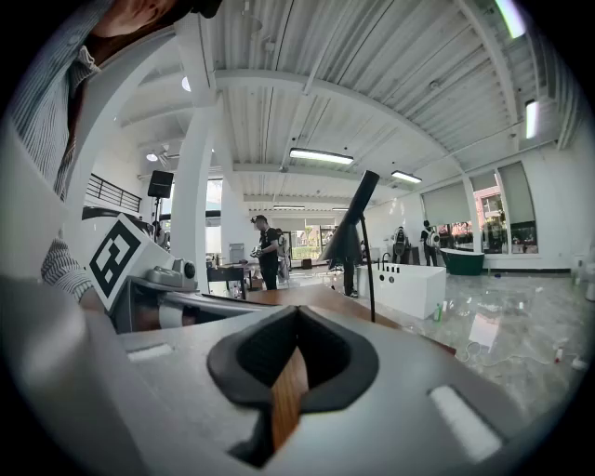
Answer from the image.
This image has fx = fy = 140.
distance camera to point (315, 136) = 2.08 m
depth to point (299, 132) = 1.98 m
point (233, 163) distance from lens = 2.63 m
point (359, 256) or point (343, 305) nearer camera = point (359, 256)
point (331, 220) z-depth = 4.90 m
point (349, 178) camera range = 3.35 m
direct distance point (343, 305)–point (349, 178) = 3.44 m
